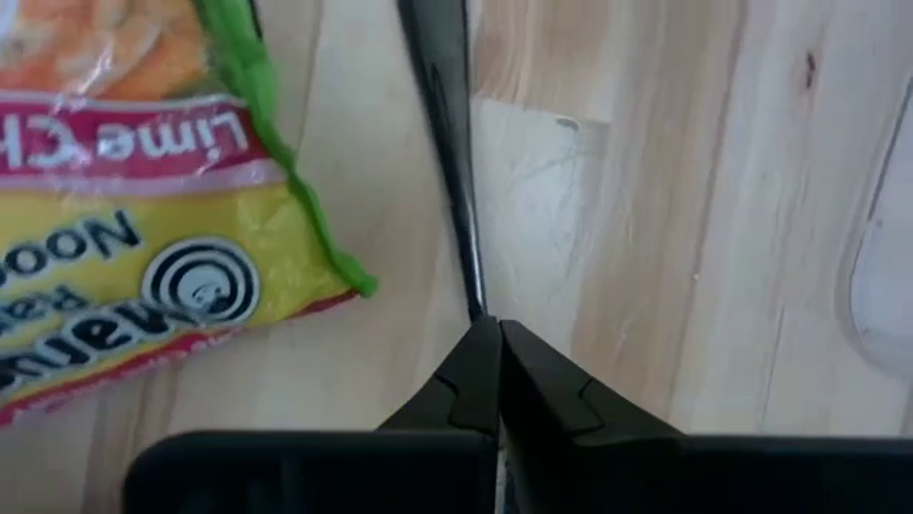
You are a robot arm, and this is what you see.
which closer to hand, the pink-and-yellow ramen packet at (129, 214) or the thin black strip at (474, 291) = the thin black strip
